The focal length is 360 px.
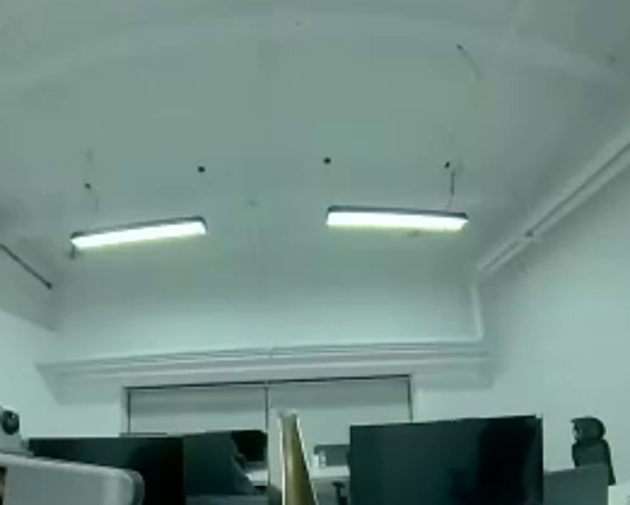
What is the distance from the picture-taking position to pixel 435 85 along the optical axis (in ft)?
9.20

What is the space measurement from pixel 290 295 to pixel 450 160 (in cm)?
221.0

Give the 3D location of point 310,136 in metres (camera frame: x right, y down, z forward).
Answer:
(-0.032, -0.969, 3.201)

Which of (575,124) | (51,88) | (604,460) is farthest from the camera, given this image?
(575,124)

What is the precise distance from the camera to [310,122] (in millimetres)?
3079

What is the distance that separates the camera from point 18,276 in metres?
3.66

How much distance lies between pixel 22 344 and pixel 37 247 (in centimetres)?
123.6

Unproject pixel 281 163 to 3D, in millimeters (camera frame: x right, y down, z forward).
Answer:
(-292, -808, 3435)

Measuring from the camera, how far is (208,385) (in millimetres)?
4111

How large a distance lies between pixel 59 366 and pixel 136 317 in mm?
1094

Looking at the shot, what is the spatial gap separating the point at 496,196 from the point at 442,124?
1.20m

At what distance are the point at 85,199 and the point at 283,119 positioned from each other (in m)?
2.09

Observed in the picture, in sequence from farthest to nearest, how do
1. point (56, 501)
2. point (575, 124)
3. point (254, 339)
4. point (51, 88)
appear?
point (254, 339), point (575, 124), point (51, 88), point (56, 501)

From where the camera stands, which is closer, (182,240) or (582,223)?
(582,223)

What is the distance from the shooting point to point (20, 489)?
0.448ft

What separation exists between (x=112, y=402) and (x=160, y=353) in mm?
1149

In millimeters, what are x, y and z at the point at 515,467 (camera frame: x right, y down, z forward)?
(625, 588, 897)

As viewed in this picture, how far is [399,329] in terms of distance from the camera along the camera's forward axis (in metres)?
4.23

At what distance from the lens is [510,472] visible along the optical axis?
88.9cm

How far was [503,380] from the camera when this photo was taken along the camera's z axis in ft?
13.29

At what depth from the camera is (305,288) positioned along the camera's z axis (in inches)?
172.14

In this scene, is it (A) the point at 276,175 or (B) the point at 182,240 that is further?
(B) the point at 182,240

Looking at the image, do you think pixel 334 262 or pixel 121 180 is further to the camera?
pixel 334 262
